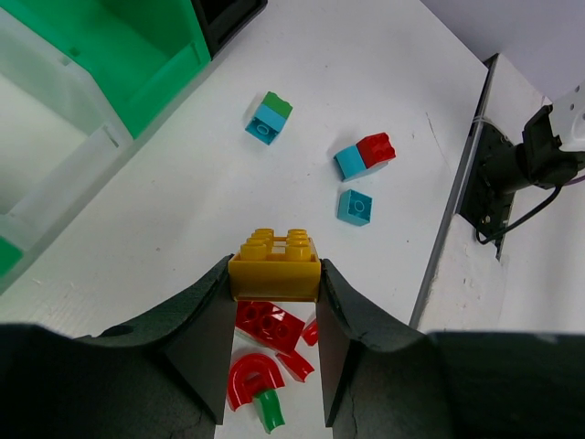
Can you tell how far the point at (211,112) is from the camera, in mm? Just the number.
378
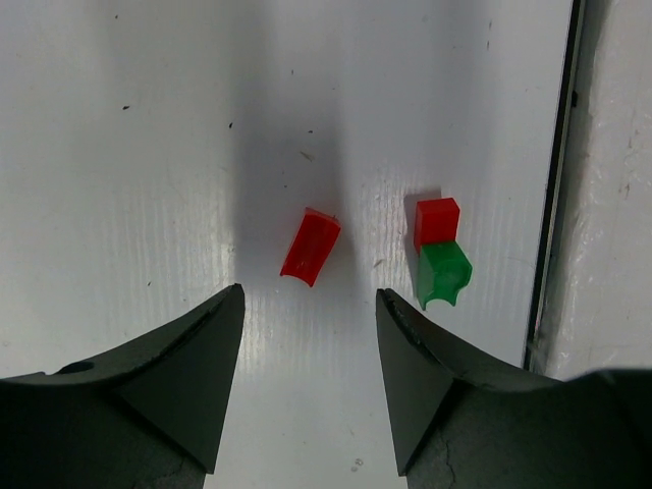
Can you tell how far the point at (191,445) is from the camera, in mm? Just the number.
93
